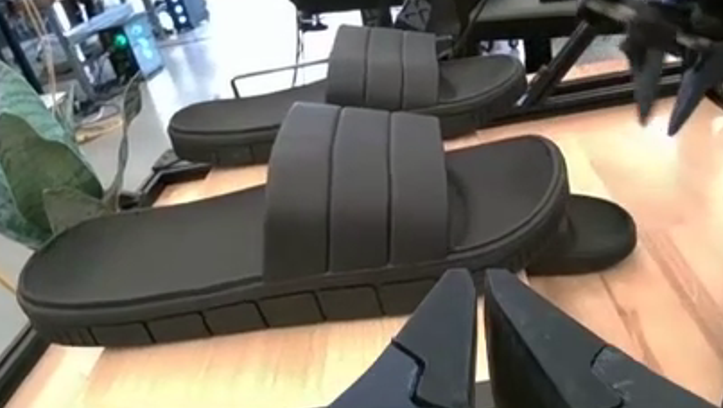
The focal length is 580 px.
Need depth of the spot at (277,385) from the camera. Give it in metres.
0.241 metres
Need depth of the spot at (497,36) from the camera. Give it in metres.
1.029 metres
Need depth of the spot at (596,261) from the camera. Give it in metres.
0.457 metres
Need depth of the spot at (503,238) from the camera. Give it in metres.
0.246 metres
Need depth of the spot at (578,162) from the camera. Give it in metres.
0.630 metres
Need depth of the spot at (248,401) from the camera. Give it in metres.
0.237 metres
